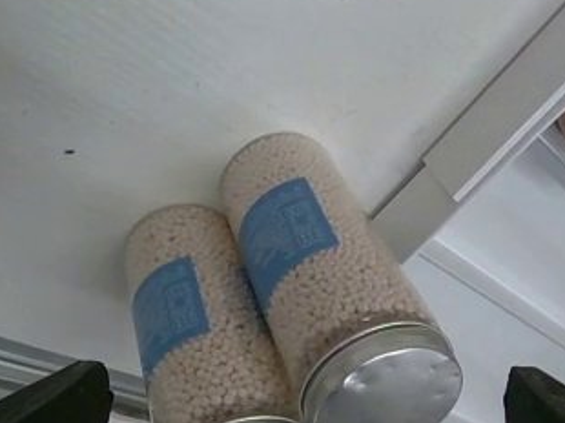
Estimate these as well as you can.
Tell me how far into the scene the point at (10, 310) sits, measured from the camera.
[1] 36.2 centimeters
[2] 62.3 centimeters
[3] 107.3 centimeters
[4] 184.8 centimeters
1
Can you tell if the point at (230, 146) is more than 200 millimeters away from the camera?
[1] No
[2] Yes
2
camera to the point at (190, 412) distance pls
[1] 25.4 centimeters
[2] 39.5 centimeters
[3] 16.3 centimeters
1
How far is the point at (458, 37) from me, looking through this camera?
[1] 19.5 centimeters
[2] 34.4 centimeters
2
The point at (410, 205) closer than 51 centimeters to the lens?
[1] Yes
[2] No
1
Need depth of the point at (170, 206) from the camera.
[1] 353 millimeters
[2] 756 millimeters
1
